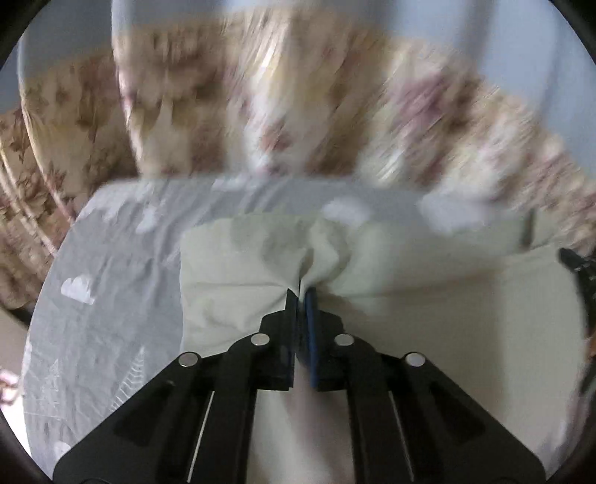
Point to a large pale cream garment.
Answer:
(428, 309)

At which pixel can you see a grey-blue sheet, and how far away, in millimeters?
(111, 268), 206 millimeters

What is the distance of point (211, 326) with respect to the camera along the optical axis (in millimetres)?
142

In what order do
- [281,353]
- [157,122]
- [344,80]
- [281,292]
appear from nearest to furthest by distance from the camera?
1. [281,353]
2. [281,292]
3. [157,122]
4. [344,80]

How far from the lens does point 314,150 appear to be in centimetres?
33.7

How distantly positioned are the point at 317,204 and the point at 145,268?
0.757 ft

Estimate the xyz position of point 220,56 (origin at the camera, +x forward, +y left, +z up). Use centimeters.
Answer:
(26.1, 12.1, 28.5)

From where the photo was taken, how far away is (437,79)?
0.25 m

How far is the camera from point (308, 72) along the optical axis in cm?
22.9

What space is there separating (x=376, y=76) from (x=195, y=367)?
44.9cm

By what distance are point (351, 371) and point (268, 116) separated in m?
0.30

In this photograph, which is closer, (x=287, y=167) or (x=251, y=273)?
(x=251, y=273)

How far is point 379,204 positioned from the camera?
12.75 inches

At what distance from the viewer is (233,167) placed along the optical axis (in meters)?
0.40

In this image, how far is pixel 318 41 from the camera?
0.660ft

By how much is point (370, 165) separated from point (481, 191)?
0.29m

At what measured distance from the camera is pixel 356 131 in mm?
409

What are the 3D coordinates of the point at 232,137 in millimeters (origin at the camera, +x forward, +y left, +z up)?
(361, 114, 177)

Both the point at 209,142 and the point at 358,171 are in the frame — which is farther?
the point at 358,171
